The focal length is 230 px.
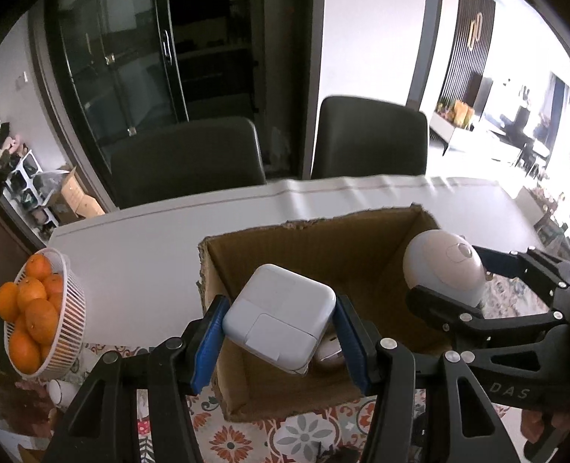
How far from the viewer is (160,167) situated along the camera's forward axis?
1.453 feet

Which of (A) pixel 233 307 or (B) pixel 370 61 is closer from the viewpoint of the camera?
(A) pixel 233 307

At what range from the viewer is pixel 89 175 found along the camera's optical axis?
1115 millimetres

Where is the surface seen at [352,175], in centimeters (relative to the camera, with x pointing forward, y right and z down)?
(65.7, 20.4, -17.0)

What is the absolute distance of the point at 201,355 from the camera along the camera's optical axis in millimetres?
72

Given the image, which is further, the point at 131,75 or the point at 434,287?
the point at 131,75

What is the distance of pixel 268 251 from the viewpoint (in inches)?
8.46

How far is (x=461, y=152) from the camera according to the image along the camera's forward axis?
1979mm

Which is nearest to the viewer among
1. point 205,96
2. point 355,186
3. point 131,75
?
point 355,186

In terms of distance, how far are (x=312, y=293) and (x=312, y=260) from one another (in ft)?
0.483

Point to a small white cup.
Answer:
(60, 391)

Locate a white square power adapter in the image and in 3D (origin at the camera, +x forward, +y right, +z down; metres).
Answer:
(279, 317), at (0.096, -0.002, 0.038)

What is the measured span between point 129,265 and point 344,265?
361 millimetres

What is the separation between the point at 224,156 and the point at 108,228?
0.305 metres

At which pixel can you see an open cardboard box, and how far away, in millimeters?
(358, 250), 255 millimeters

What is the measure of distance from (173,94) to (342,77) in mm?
923

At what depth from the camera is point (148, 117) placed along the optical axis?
1.054 metres

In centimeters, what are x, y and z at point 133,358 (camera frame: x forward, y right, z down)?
(6.5, -6.0, 4.9)

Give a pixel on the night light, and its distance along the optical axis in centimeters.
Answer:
(443, 265), 11.9 centimeters

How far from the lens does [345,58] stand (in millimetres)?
919

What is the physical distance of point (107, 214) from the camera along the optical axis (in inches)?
16.44
